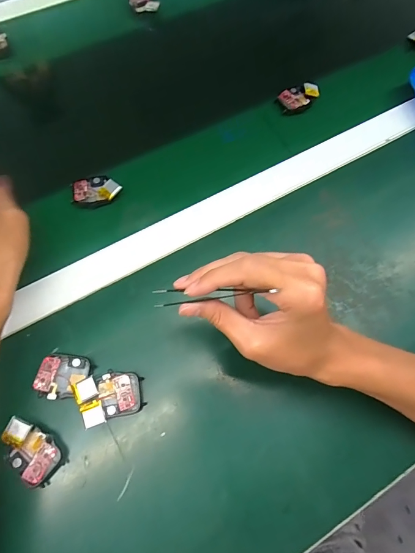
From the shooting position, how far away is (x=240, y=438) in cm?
32.2

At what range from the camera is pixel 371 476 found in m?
0.323

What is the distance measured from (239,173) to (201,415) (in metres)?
0.282

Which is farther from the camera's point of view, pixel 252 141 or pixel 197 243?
pixel 252 141

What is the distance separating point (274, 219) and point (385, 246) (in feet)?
0.429

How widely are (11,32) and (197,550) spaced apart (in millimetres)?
664

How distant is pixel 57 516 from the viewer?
292 mm

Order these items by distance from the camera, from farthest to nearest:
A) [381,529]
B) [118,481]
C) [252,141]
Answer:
[381,529]
[252,141]
[118,481]

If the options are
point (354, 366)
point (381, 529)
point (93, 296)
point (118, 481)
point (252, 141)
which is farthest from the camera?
point (381, 529)

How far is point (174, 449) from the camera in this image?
1.041 feet

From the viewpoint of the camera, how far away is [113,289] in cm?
36.5

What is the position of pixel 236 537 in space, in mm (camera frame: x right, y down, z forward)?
(25, 221, 294)

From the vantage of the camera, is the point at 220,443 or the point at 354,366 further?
the point at 220,443

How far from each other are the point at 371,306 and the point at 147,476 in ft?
0.913

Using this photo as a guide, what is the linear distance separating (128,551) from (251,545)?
10.2 cm

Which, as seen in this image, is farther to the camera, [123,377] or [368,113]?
[368,113]

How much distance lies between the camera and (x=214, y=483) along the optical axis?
1.011ft

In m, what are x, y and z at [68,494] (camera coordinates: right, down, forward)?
(-0.120, 0.188, 0.298)

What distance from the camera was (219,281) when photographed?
0.791 ft

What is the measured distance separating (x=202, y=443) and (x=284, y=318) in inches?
6.21

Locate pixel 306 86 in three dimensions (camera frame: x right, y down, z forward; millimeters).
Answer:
(133, -254, 463)

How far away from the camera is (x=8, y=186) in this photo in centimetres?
34.7

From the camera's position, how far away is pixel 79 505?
296 mm
